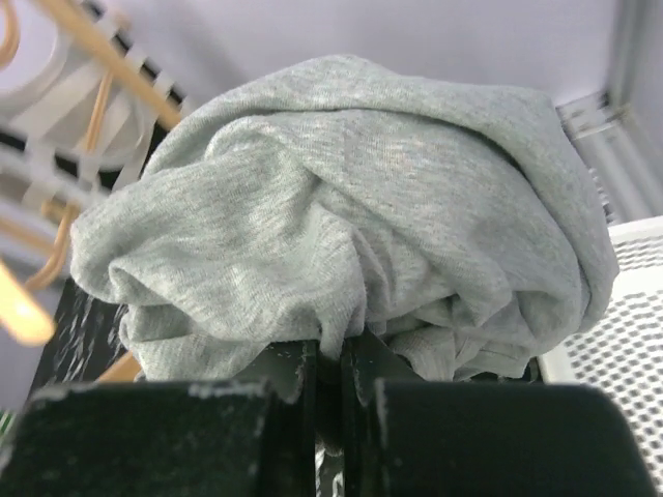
Relative to the camera, the spot at (x=106, y=356) sits at a depth of 78.7 centimeters.
The z-distance from the camera to the spot at (x=197, y=71) is 53.6 centimeters.
The image puts the spot at (x=491, y=286) at a depth of 11.3 centimeters.
From the lens, the spot at (x=422, y=338) is about 12.9 centimeters away.
Of the spot at (x=233, y=111) and the spot at (x=27, y=355), the one sitting further away is the spot at (x=27, y=355).
The spot at (x=78, y=25) is at a depth of 30.3 centimeters.
